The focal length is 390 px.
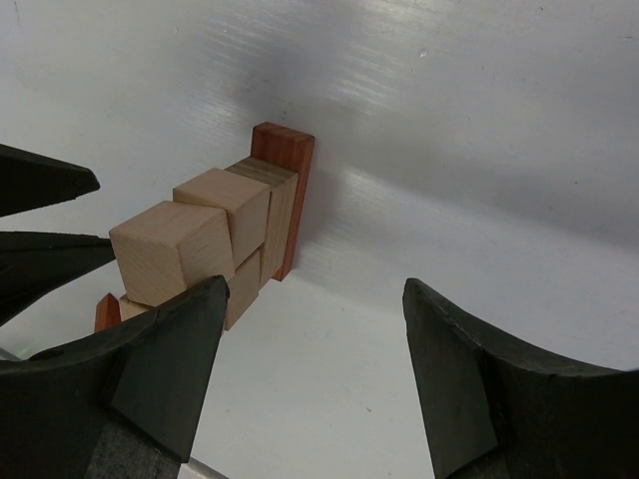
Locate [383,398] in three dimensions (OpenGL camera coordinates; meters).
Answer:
(0.039, -0.113, -0.273)

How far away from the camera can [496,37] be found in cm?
15.8

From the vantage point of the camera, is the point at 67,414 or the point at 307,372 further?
the point at 307,372

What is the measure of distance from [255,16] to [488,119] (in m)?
0.121

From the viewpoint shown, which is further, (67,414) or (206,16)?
(206,16)

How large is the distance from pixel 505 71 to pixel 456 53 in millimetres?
22

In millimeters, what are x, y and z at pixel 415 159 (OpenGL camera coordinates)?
(43, 38, -192)

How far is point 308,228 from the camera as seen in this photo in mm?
232

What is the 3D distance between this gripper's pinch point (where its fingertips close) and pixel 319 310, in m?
0.112

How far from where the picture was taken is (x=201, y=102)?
0.219 metres

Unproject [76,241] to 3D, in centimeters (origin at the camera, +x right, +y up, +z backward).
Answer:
(-8.8, -0.2, -13.6)

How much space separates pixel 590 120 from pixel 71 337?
456 mm

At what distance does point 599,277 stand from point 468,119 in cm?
9.9

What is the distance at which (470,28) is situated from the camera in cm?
16.0

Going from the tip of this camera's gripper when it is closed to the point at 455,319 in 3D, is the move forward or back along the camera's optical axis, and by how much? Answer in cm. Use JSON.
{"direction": "back", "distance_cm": 4.9}

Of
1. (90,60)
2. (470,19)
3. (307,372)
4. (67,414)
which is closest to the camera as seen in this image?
(67,414)

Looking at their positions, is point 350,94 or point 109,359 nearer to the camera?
point 109,359

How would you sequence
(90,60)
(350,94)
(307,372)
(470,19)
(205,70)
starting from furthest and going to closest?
(307,372) > (90,60) > (205,70) > (350,94) > (470,19)

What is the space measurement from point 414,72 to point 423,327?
11.7cm

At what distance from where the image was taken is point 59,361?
0.069 meters

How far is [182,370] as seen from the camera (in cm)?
10.6

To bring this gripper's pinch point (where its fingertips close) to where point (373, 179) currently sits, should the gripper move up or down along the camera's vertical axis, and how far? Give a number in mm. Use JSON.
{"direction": "up", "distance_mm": 49}

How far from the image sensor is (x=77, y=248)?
0.135m

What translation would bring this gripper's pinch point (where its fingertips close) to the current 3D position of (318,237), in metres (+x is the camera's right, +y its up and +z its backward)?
(0.000, 0.019, -0.083)

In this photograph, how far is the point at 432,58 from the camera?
0.170 m

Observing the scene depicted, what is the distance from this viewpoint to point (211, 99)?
216 mm

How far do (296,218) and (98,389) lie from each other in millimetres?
161
